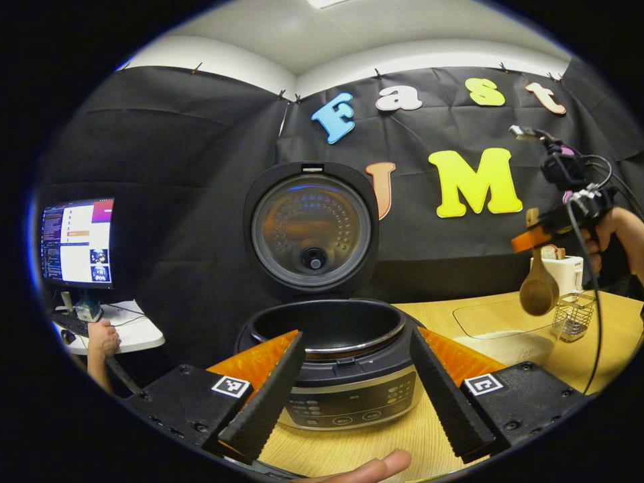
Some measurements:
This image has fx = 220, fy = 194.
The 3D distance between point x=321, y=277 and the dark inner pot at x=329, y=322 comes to 81 millimetres.
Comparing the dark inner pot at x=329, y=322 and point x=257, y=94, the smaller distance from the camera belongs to the dark inner pot at x=329, y=322.
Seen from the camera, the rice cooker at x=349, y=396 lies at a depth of 123 millimetres.
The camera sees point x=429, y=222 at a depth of 627 millimetres.
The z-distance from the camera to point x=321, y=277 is 327 millimetres.
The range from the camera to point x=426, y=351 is 93 millimetres.
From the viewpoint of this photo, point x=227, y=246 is 800 millimetres away.
